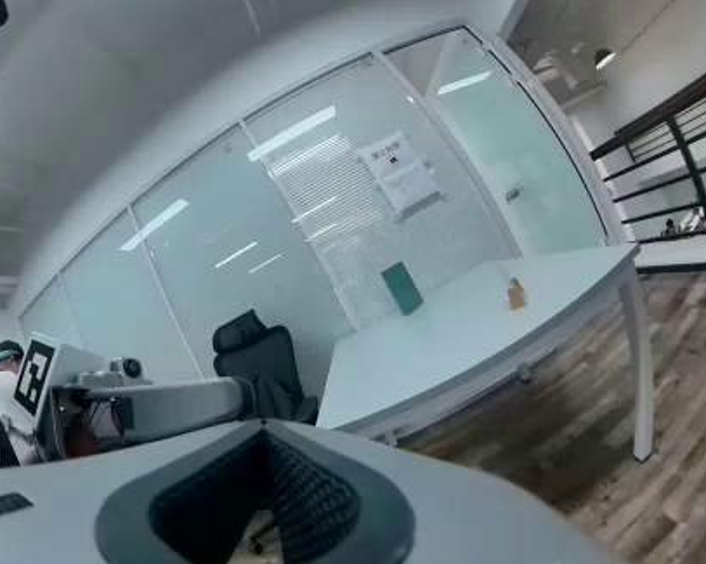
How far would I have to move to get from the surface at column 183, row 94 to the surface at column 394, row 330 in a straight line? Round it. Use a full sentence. As the crow flies, the surface at column 183, row 94 to the surface at column 394, row 330 is 2.4 metres.
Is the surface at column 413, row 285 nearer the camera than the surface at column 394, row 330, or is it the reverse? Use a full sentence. When the surface at column 413, row 285 and the surface at column 394, row 330 are compared by distance to the camera, the closer is the surface at column 394, row 330.
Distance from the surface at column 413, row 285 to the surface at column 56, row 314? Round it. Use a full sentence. The actual distance between the surface at column 56, row 314 and the surface at column 413, row 285 is close to 3.2 metres.
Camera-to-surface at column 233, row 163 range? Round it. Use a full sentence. Looking through the camera, the surface at column 233, row 163 is about 1.6 metres away.
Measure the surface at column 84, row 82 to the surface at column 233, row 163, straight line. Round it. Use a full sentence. The estimated distance from the surface at column 233, row 163 to the surface at column 84, row 82 is 1.8 metres.
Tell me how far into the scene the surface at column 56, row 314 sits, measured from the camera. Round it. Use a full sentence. The z-distance from the camera to the surface at column 56, row 314 is 1.5 metres.
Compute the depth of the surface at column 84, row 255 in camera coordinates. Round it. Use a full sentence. The range from the camera to the surface at column 84, row 255 is 1.5 metres.
